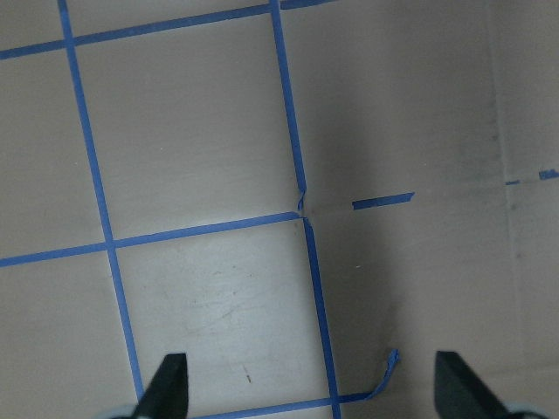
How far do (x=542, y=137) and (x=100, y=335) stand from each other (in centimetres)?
58.9

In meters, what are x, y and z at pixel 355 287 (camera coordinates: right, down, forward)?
(0.088, 0.097, 0.496)

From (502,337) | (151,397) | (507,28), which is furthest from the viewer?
(502,337)

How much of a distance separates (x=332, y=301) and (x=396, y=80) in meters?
0.275

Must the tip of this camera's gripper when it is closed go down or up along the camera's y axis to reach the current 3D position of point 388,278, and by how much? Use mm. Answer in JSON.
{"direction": "down", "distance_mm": 27}

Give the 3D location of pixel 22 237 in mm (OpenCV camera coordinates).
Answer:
(-319, 35, 492)

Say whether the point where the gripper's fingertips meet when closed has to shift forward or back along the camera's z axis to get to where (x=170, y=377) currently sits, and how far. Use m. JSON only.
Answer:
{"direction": "back", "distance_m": 0.035}

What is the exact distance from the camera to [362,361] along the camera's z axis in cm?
50.5

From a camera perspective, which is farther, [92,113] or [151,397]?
[92,113]

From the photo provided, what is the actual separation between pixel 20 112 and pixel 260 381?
0.438 meters

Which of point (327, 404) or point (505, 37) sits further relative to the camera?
point (327, 404)

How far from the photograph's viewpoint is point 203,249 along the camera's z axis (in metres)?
0.492

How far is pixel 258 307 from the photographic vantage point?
49.9cm

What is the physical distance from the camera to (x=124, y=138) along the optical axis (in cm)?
48.0

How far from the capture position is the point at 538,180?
1.578 ft

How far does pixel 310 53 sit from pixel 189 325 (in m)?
0.358

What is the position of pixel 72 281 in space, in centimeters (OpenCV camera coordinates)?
(-26.0, 8.9, 49.7)

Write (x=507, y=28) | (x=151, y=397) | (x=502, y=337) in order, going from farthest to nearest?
1. (x=502, y=337)
2. (x=507, y=28)
3. (x=151, y=397)

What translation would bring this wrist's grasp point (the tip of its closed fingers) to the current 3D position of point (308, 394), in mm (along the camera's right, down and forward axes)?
(20, 177, 350)

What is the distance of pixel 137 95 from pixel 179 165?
0.094 metres

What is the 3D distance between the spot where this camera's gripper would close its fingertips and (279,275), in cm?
33.6

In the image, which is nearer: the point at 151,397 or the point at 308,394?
the point at 151,397

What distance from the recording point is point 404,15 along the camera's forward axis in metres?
0.463

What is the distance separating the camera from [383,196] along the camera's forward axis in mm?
485

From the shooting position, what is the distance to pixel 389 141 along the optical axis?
1.568 ft

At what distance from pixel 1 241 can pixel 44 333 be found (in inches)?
4.94

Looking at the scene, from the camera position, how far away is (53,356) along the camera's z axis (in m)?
0.507
